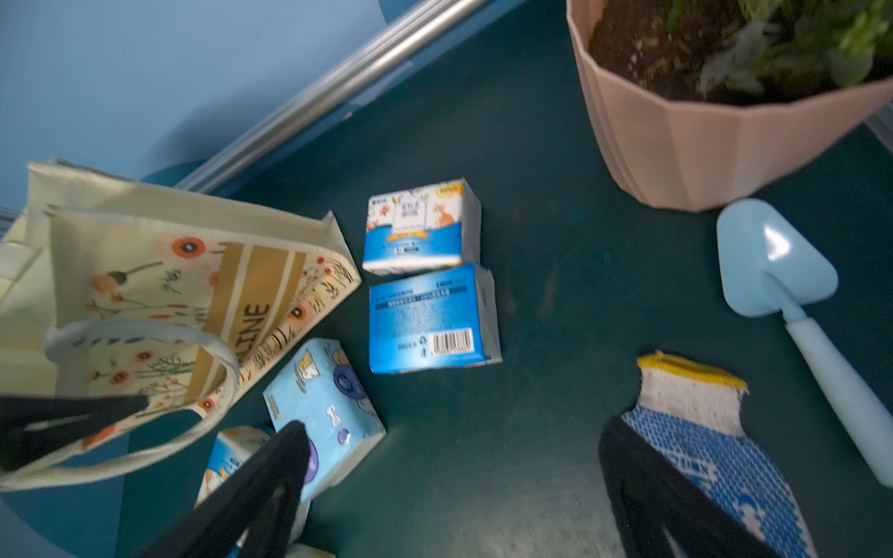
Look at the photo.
Question: Would pulling the cat-print pack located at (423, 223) toward the pale blue plastic trowel mean dragging it to the left in the image?
[A] yes
[B] no
Answer: [B]

Question: To push the pale blue plastic trowel closer to the cat-print pack, which way in the camera image should the gripper shove it, right or left?
[A] left
[B] right
Answer: [A]

Question: A card covers exactly one half of the image, right or left. Which half must it be if the part of the bag located at (169, 289) is hidden?
[A] right
[B] left
Answer: [B]

Question: Is the pixel column number of the bag located at (169, 289) lower than that of the image's centre column?
[A] no
[B] yes
Answer: [B]

